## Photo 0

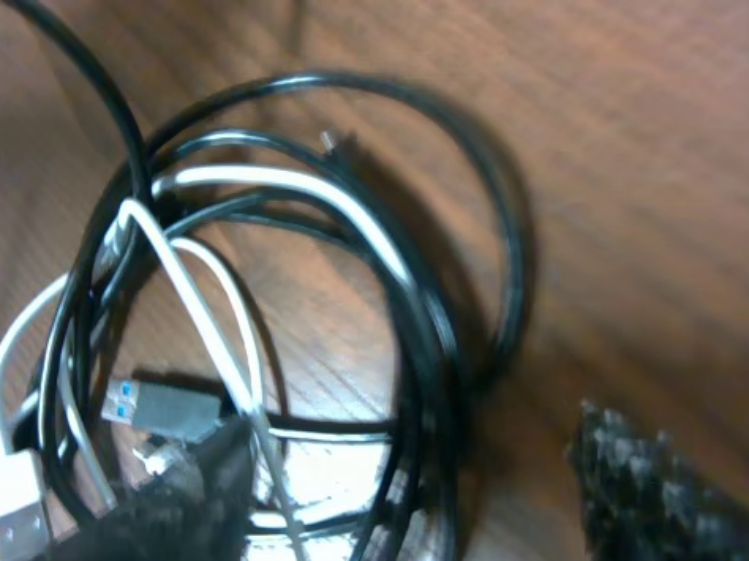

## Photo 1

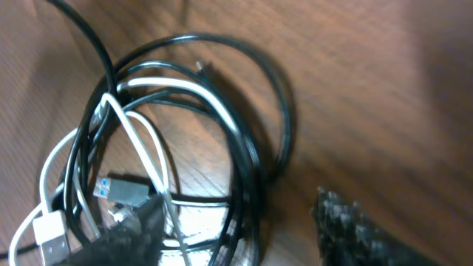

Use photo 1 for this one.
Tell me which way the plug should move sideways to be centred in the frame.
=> right
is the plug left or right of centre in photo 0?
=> left
